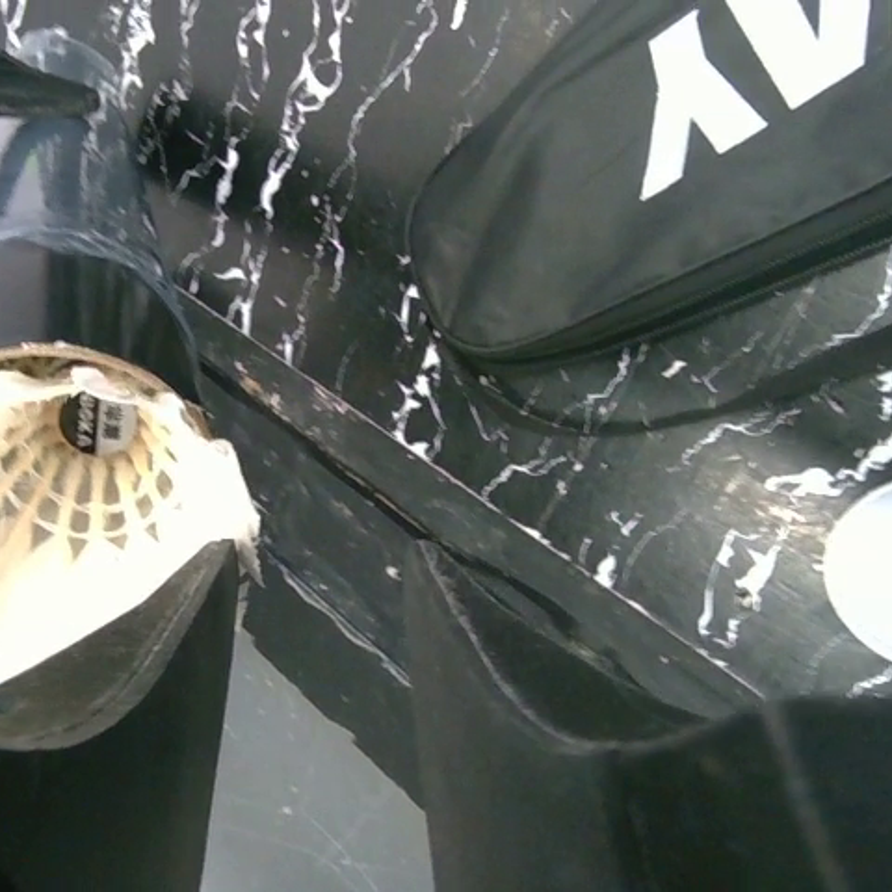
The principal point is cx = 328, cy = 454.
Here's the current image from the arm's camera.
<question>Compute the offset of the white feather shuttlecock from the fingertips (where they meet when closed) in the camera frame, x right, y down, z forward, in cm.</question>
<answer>(-5.5, -1.0, 0.8)</answer>
